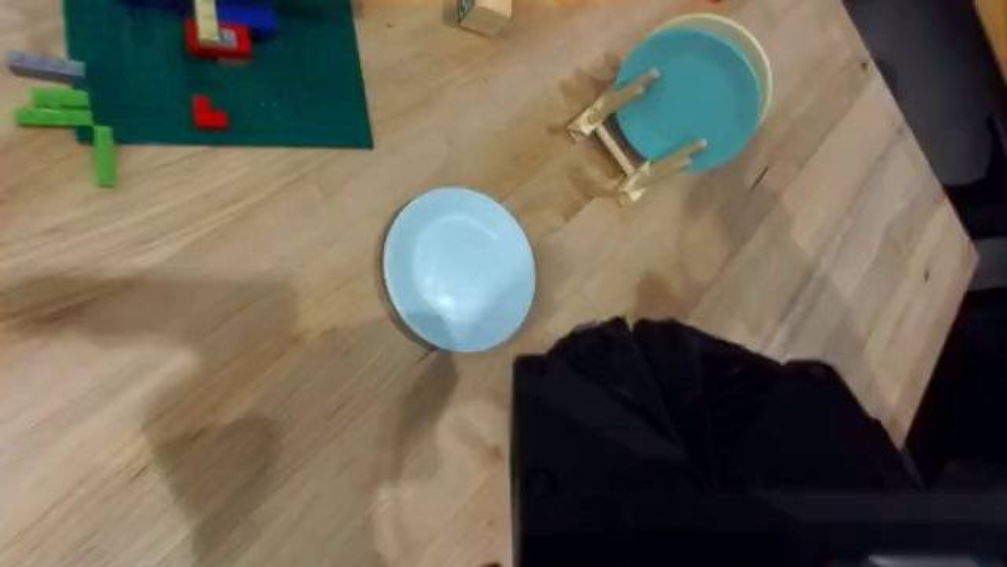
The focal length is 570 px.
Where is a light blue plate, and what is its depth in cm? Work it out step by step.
Position in the image: (460, 260)
Endpoints: (459, 188), (459, 350)
Span in the image = 350 − 188 = 162 px
Actual span ≈ 11.3 cm
Depth = focal length × actual span / span in the image = 570 × 11.3 / 162 = 39.8 cm
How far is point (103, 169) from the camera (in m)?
0.301
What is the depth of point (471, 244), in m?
0.403
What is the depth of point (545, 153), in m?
0.456
